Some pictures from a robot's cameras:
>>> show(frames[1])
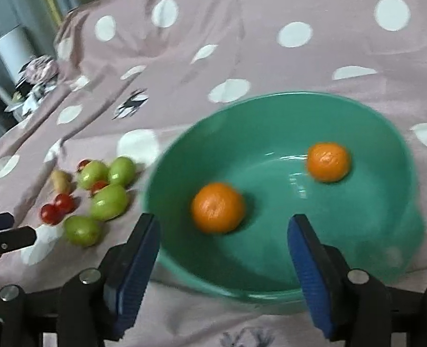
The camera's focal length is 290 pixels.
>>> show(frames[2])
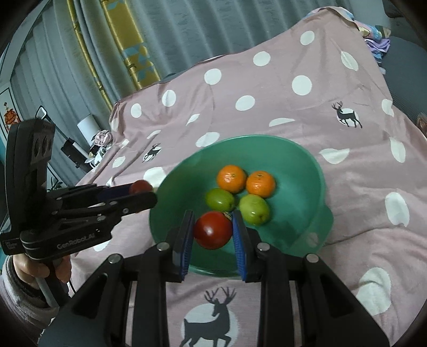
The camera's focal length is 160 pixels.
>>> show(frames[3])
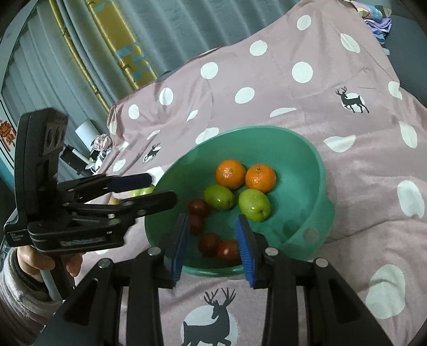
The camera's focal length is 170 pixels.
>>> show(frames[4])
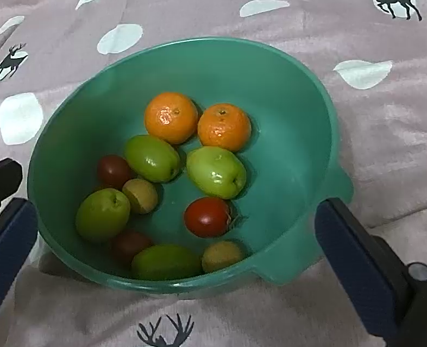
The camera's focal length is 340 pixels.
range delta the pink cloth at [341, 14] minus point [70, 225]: 0.152 meters.
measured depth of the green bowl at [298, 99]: 0.234 meters.
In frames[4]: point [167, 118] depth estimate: 0.272 meters.
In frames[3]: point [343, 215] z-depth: 0.157 meters.
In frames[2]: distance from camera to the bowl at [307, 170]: 0.173 meters.
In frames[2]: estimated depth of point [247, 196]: 0.218 meters.
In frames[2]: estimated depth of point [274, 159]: 0.234 meters.
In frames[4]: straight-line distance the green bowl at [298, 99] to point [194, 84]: 0.098 meters.
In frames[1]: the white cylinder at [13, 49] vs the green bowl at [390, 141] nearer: The green bowl.
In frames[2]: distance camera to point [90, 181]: 0.533 meters.
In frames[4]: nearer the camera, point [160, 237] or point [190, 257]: Point [190, 257].
